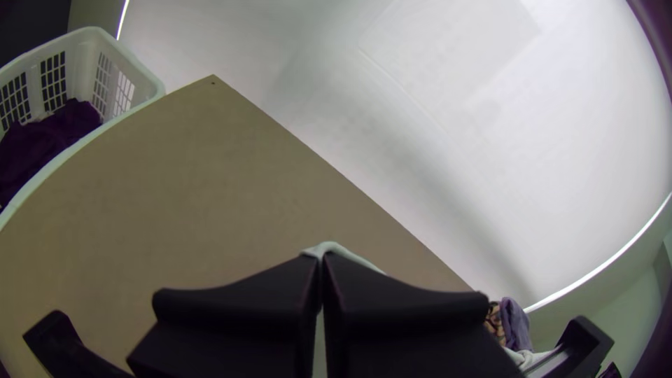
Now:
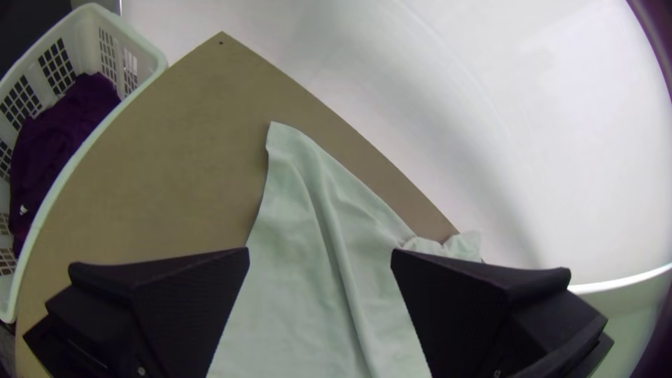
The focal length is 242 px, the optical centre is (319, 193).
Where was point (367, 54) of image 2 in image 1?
[340, 96]
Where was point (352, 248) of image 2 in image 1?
hidden
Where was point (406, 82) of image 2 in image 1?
[373, 118]
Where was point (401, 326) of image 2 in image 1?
hidden
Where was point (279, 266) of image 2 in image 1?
hidden
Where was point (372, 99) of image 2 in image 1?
[344, 138]
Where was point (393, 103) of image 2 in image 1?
[362, 139]
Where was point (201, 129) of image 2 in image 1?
[197, 148]
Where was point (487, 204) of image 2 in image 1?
[459, 226]
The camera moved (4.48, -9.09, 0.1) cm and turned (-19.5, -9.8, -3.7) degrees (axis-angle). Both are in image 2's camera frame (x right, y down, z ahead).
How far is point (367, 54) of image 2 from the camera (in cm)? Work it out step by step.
Same point in image 1: (340, 96)
Lens distortion: too large to triangulate
Estimated depth ≈ 32.8 cm
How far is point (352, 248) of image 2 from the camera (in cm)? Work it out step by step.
Same point in image 1: hidden, so can't triangulate
Estimated depth ≈ 34.9 cm
